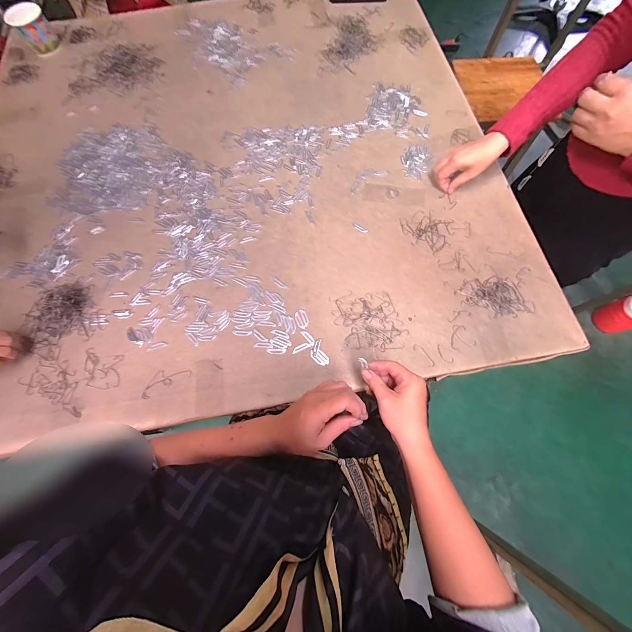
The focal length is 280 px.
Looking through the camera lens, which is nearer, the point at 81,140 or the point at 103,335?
the point at 103,335

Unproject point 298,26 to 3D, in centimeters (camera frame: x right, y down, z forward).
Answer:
(-5.2, -85.4, 82.5)

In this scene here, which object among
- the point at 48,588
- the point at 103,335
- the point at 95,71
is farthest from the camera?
the point at 95,71

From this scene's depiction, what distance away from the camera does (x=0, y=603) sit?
5.61 inches

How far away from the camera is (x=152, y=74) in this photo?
788 mm

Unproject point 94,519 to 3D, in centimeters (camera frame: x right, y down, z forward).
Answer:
(-14.8, 13.6, 18.4)

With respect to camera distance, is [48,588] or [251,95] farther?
[251,95]

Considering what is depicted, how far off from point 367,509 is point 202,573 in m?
0.246

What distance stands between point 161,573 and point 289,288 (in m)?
0.417

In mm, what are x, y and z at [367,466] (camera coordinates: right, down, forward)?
(89, 263, 478)

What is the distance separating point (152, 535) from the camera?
0.719 ft

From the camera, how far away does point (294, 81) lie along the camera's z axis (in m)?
0.748

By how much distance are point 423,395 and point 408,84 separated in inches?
31.59

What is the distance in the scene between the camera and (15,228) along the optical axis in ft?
1.957

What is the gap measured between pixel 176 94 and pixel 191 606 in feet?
3.349

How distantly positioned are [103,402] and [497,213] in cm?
83.4

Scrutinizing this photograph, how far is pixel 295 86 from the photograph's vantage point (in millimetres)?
743

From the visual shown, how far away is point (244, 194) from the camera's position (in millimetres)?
618

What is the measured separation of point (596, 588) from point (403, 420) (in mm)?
1555

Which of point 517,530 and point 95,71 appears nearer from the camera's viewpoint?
point 95,71

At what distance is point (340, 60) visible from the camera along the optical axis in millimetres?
762

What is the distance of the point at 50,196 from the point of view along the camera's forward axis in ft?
2.068

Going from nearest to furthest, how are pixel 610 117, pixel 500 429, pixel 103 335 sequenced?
pixel 610 117, pixel 103 335, pixel 500 429
